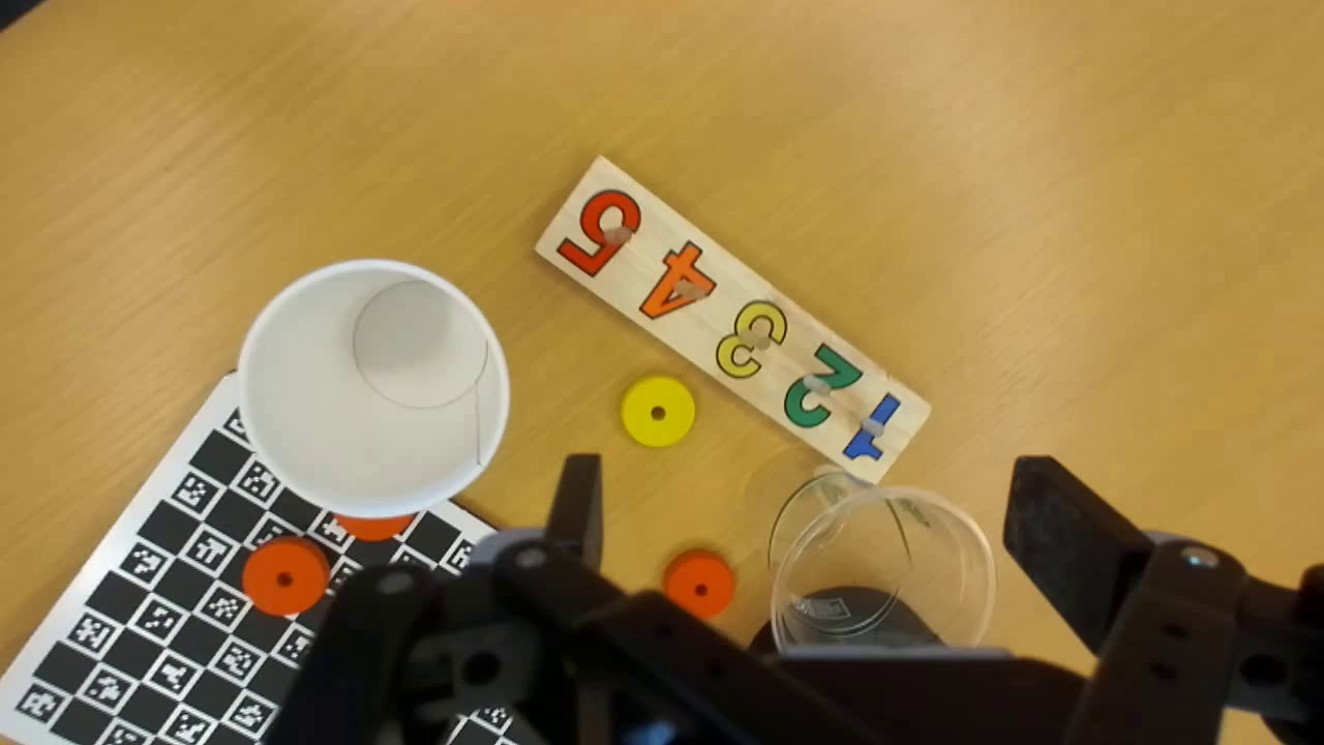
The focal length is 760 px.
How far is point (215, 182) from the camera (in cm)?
33.4
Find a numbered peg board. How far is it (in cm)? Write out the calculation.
Position in the image: (733, 316)
Endpoints: (565, 201), (901, 453)
Apparent size = sqrt((901 - 565)^2 + (453 - 201)^2) = 420 px
Physical size: about 21.5 cm
Depth = focal length * physical size / apparent size = 760 * 21.5 / 420 = 38.9 cm
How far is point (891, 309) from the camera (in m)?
0.397
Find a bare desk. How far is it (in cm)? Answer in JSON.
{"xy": [1086, 258], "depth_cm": 40.8}
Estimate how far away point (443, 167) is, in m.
0.348
